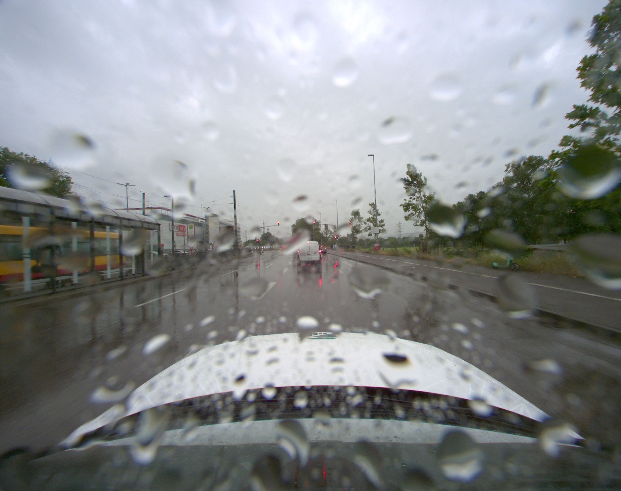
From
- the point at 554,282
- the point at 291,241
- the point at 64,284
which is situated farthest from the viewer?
the point at 291,241

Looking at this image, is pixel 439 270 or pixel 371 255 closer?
pixel 439 270

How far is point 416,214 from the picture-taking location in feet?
66.1

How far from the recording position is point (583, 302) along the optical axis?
5.10m

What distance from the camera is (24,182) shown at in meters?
31.0

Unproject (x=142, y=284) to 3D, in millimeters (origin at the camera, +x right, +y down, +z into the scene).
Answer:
(-7129, 1660, 9588)

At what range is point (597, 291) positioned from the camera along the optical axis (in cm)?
580

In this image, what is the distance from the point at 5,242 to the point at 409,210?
21.5 meters

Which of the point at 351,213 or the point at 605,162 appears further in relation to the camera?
the point at 351,213

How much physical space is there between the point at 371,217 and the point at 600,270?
85.8ft

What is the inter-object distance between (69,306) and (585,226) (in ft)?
238

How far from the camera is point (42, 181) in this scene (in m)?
32.9

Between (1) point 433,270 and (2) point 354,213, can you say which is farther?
(2) point 354,213

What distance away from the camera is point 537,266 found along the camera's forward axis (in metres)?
9.20

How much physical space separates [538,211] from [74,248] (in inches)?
2123

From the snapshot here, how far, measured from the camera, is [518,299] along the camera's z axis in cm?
554

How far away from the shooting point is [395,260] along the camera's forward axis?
55.8 ft

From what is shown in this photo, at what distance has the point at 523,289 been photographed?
6.51 metres

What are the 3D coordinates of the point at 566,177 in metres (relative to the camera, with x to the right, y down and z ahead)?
(8.02, -2.11, 7.41)

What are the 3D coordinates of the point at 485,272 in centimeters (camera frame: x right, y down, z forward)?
(720, 117, 982)

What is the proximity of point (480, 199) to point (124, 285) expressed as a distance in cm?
5768

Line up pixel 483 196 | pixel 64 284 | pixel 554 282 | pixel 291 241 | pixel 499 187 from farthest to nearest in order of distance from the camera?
pixel 483 196 → pixel 499 187 → pixel 291 241 → pixel 64 284 → pixel 554 282

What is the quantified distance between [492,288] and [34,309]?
1248cm
